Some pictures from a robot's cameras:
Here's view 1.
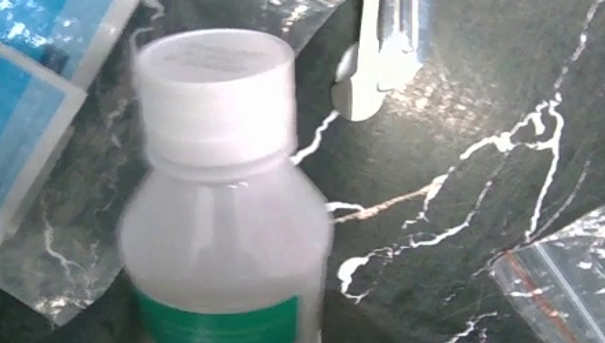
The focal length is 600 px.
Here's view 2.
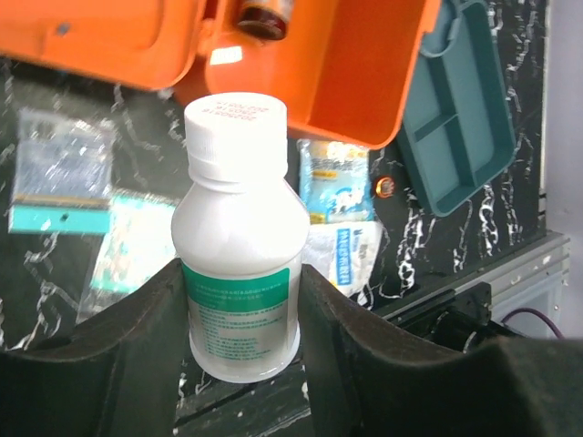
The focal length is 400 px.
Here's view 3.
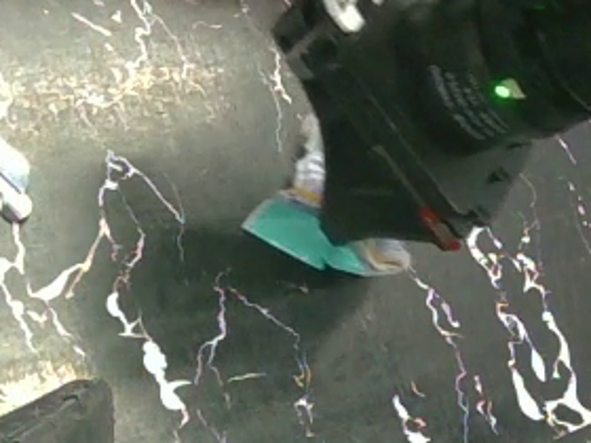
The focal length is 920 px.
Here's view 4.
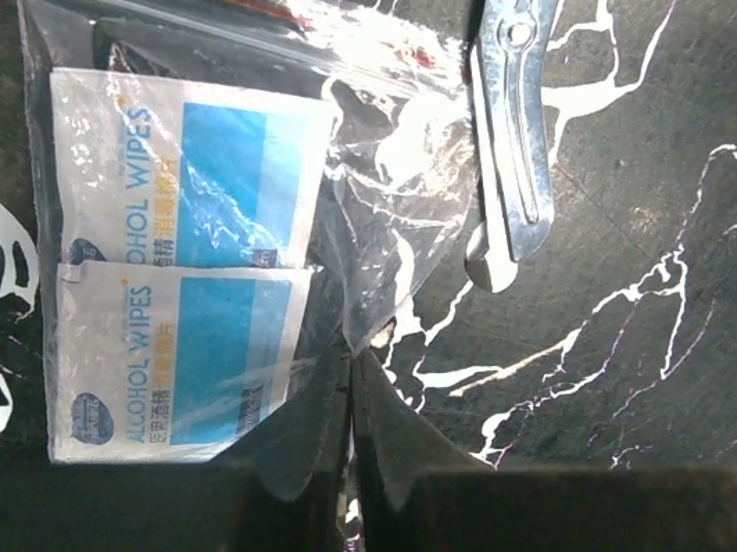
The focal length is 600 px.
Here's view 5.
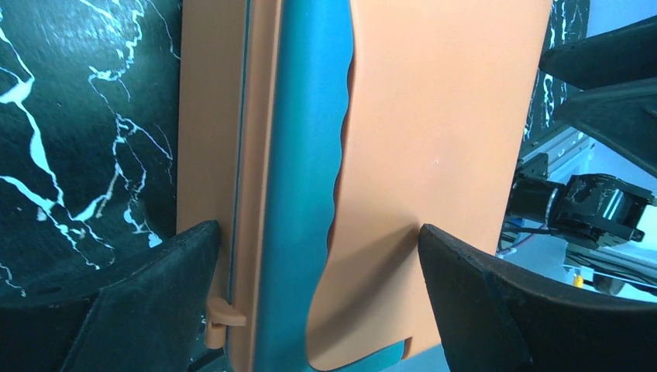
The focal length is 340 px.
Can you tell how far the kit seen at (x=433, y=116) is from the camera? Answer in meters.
0.138 m

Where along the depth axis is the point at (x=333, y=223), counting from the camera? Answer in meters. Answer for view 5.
0.121 m

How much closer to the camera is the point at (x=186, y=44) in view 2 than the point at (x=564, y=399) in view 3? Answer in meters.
0.182 m

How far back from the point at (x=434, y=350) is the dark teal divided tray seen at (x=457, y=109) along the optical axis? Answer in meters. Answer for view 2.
0.418 m

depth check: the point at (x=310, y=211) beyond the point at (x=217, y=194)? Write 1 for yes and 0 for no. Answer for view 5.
0

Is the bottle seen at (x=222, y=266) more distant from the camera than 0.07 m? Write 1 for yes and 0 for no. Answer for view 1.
1

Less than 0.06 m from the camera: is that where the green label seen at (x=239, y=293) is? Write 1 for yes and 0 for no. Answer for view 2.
0

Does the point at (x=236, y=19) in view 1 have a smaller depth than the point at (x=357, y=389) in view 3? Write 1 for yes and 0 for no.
1

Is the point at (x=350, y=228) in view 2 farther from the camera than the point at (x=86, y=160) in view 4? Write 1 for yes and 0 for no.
1

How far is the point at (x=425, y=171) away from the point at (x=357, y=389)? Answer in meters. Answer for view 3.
0.124 m

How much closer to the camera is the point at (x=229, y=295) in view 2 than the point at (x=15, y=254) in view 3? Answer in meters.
0.238 m

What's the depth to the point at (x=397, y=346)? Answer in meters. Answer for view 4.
0.148 m

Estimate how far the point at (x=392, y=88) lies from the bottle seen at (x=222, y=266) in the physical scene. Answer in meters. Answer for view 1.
0.059 m

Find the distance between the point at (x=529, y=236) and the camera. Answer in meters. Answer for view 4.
0.136 m

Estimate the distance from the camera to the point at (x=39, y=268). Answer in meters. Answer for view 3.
0.359 m

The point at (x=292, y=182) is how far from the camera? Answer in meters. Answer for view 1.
0.118 m

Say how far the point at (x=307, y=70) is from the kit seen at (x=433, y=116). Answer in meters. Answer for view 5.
0.062 m

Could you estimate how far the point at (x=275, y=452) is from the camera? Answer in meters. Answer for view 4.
0.081 m

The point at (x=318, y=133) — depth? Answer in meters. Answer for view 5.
0.108 m

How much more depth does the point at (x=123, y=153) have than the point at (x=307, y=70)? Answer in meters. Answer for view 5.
0.111 m

